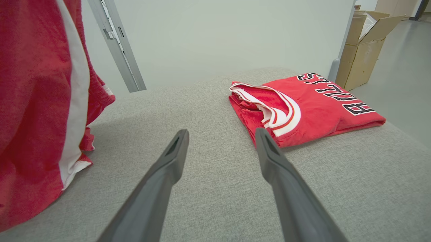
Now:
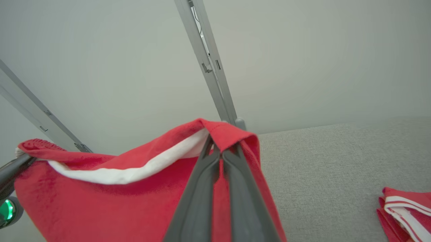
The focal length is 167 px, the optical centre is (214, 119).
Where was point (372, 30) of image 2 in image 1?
[241, 14]
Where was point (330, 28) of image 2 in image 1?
[213, 8]
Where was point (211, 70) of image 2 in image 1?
[114, 38]
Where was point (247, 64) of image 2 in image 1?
[150, 33]
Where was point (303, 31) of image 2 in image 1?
[193, 9]
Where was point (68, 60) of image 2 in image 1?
out of view
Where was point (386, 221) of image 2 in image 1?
[233, 101]
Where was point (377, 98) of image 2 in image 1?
[252, 69]
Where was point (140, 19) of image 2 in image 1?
out of view
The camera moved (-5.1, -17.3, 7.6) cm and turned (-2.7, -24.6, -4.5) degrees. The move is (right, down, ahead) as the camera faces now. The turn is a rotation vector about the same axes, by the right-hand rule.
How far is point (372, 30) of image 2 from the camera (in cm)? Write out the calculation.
Same point in image 1: (241, 14)
Lens distortion: too large to triangulate
Depth: about 44.3 cm
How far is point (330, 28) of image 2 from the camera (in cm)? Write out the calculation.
Same point in image 1: (213, 8)
Lens distortion: too large to triangulate
Depth: about 46.2 cm
